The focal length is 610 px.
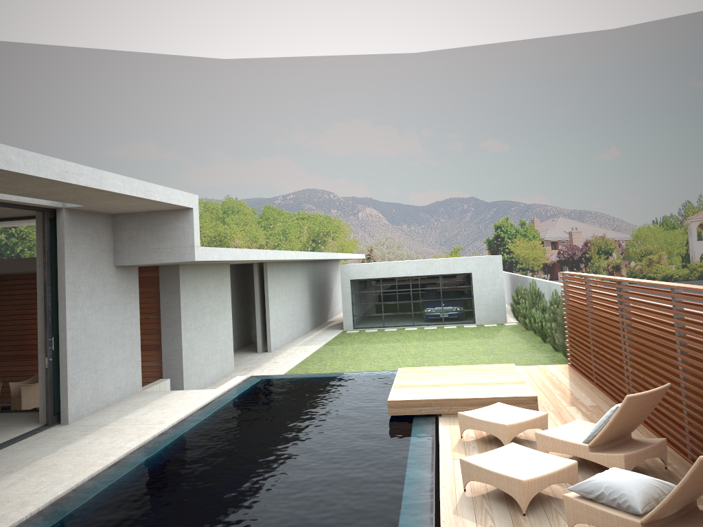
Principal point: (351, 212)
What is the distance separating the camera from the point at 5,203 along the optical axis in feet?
27.4

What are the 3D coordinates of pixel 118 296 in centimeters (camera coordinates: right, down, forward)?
(-413, 148, 1076)

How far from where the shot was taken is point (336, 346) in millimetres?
20807

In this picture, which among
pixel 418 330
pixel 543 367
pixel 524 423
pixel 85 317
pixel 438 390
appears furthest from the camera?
pixel 418 330

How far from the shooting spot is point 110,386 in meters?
10.3

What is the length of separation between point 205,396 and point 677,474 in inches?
293

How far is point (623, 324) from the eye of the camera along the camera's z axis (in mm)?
7868

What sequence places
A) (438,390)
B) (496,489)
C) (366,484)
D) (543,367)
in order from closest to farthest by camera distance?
1. (496,489)
2. (366,484)
3. (438,390)
4. (543,367)

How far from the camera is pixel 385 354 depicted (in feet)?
59.7

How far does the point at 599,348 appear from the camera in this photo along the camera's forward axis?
9210mm

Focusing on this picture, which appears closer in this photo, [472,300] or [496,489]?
[496,489]

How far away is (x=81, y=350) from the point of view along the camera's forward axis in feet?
31.3

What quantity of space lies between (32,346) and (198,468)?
9302 millimetres

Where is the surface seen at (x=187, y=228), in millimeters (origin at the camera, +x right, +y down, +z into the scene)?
(-2847, 271, 10549)

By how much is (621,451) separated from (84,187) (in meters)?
6.57

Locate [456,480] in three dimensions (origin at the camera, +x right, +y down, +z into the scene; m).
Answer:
(1.01, 2.59, 5.86)

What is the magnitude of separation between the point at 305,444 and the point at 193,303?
7.39m

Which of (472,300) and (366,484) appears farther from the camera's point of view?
(472,300)

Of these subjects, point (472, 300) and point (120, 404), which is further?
point (472, 300)

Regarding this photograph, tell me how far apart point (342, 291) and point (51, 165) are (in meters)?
19.8

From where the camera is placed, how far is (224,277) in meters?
16.2

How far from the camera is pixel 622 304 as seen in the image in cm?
788

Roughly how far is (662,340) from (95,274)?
8396mm
